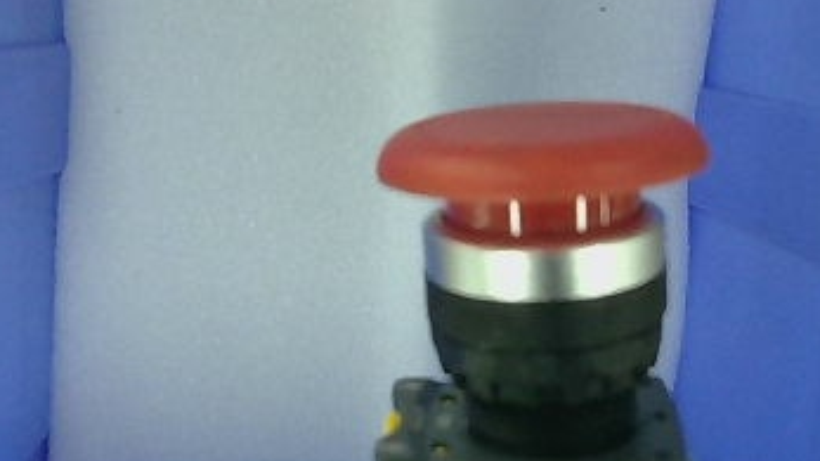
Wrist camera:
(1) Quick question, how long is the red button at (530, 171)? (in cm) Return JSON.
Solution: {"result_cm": 4.1}
